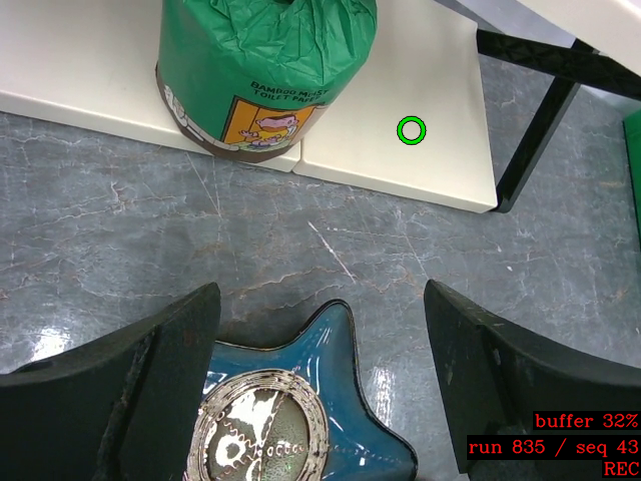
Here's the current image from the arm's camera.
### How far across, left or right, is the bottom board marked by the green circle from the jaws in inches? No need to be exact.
right: 3

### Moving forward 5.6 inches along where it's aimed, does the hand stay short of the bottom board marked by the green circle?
Yep.

